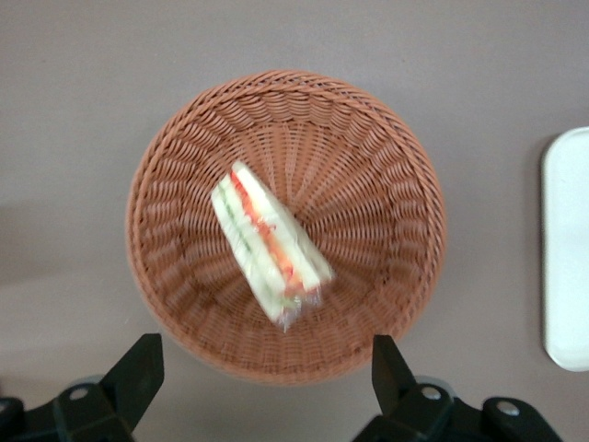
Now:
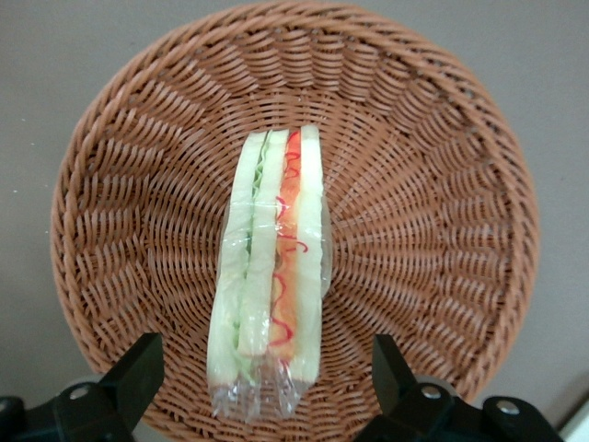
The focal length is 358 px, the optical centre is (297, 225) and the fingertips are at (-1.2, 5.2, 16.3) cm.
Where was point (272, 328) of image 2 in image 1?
[283, 274]
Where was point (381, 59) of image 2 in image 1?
[287, 94]
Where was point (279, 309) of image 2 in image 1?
[280, 263]
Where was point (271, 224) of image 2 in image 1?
[251, 229]
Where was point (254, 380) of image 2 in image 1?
[293, 305]
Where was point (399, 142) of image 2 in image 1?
[325, 134]
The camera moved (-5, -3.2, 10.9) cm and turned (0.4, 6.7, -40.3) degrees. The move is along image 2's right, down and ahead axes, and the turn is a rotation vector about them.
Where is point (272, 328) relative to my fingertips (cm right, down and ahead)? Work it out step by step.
In image 1: (283, 274)
Lens distortion: small
With the camera's turn undone = (283, 274) rotated by (-0.4, -6.7, 40.3) degrees = (214, 242)
Shift in y = 242 - 328 = -86 px
Pixels from centre = 242 - 225 = 17 px
Depth = (focal length · move down - pixels from centre · move ahead) / shift = (358 · (-3.2) - 17 · 10.9) / (-86) = (-1145.6 - 185.3) / (-86) = -1330.9 / (-86) = 15.5 cm
Right of the camera = (x - centre x) · depth / focal length = (272 - 297) · 15.5 / 358 = -1.1 cm
Down from the camera = (y - centre y) · depth / focal length = (328 - 225) · 15.5 / 358 = 4.5 cm
Offset = (right, down, depth) - fingertips = (-1.1, 4.5, 15.5) - (-1.2, 5.2, 16.3) = (0.1, -0.7, -0.8) cm
Would the fingertips close on that exact spot? yes
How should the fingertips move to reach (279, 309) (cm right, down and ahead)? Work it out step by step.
In image 1: (280, 263)
Lens distortion: small
With the camera's turn undone = (280, 263) rotated by (-0.4, -6.7, 40.3) degrees = (219, 231)
Shift in y = 231 - 309 = -78 px
Pixels from centre = 231 - 225 = 6 px
Depth = (focal length · move down - pixels from centre · move ahead) / shift = (358 · (-3.2) - 6 · 10.9) / (-78) = (-1145.6 - 65.4) / (-78) = -1211 / (-78) = 15.5 cm
Right of the camera = (x - centre x) · depth / focal length = (279 - 297) · 15.5 / 358 = -0.8 cm
Down from the camera = (y - centre y) · depth / focal length = (309 - 225) · 15.5 / 358 = 3.6 cm
Offset = (right, down, depth) - fingertips = (-0.8, 3.6, 15.5) - (-1.2, 5.2, 16.3) = (0.4, -1.6, -0.8) cm
Would the fingertips close on that exact spot? maybe
